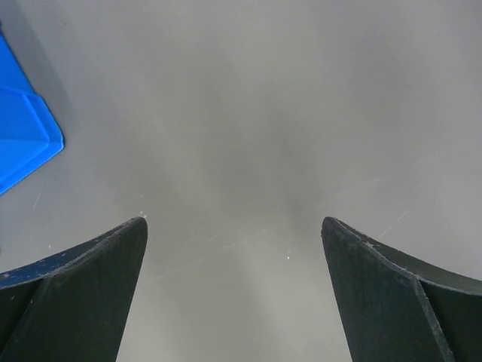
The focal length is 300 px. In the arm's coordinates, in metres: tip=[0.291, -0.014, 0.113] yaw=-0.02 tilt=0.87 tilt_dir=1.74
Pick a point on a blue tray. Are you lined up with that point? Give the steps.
Blue tray: pixel (31, 135)
Where the gripper would land, going straight down: (261, 204)
Offset right in the image ≈ -0.189 m
Offset up in the image ≈ 0.057 m
Image right, in the arm's axes = (cos(yaw), sin(yaw)) = (cos(-0.02), sin(-0.02)) = (1.000, -0.020)
Image up, in the arm's axes = (-sin(yaw), cos(yaw)) = (0.020, 1.000)
Move = offset right × image right + offset up × image up = -0.189 × (1.000, -0.020) + 0.057 × (0.020, 1.000) = (-0.188, 0.061) m
Target = tip + move = (0.291, -0.014) + (-0.188, 0.061) = (0.103, 0.047) m
Distance to move = √((-0.188)² + 0.061²) = 0.198 m
Lined up (within 0.02 m)? 0.198 ≥ 0.02, so no
